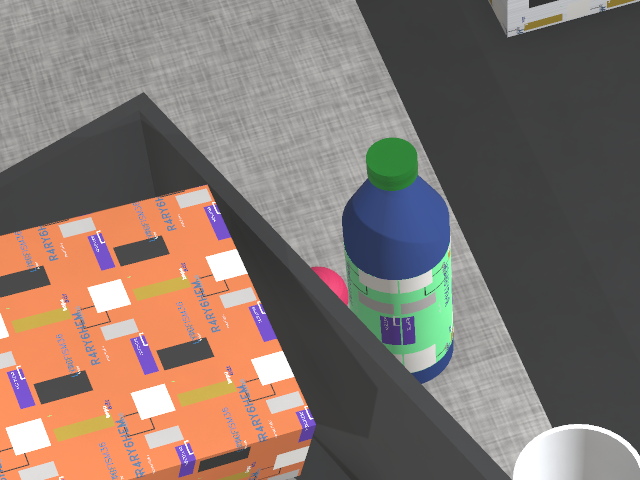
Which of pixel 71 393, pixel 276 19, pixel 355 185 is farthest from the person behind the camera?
pixel 276 19

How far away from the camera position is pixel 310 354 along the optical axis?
4.307 feet

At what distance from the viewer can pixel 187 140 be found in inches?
52.48

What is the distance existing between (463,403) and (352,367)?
0.166 metres

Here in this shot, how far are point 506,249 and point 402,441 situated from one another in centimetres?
128.6

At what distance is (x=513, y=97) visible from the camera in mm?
2669

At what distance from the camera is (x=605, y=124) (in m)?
2.632

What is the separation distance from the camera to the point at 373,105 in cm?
157.0

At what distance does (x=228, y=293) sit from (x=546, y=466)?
20.8 cm

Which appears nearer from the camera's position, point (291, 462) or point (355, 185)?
point (291, 462)

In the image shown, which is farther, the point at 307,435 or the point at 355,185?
the point at 355,185

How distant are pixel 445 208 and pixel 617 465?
0.189 meters

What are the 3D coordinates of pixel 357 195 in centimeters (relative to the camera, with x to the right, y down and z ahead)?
(2.2, -2.6, 132.4)

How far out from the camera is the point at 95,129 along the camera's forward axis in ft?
4.408

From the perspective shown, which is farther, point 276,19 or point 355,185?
point 276,19

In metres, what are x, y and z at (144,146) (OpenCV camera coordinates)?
(-0.109, -0.058, 1.377)

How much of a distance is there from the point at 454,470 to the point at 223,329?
14.8 centimetres

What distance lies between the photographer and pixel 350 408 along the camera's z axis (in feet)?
4.270

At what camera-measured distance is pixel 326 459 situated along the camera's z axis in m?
1.383

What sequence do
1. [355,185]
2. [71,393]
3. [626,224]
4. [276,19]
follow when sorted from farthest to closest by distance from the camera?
1. [626,224]
2. [276,19]
3. [355,185]
4. [71,393]

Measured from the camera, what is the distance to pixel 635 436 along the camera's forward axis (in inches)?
92.72

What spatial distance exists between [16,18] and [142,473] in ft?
1.889

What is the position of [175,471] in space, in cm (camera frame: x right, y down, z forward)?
(-7.7, 12.3, 117.9)
